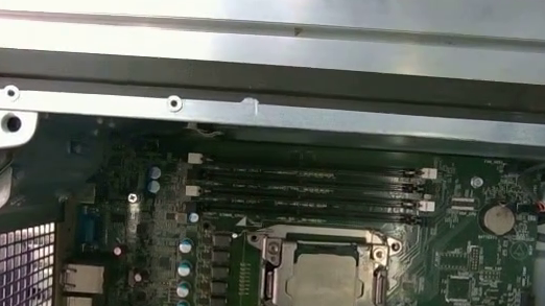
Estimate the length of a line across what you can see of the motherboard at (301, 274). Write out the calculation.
Real span ≈ 30.7 cm
Opposite edges: (64, 269), (530, 280)
Apparent span = √((530 − 64)² + (280 − 269)²) = 466 px
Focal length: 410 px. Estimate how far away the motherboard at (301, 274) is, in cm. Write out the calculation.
Depth = focal length × real span ÷ apparent span = 410 × 30.7 ÷ 466 = 27.0 cm
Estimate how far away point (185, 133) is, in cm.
26.5
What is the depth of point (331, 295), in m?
0.270
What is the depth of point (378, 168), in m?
0.276
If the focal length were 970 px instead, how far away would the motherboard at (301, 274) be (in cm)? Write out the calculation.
Depth = focal length × real span ÷ apparent span = 970 × 30.7 ÷ 466 = 63.9 cm
